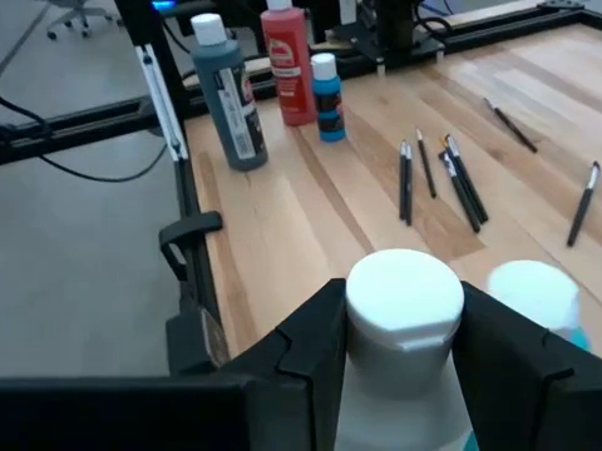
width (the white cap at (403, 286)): 2.6 centimeters
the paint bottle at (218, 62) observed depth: 39.1 centimeters
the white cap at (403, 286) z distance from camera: 9.6 centimeters
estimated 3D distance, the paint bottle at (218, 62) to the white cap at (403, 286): 37.3 centimeters
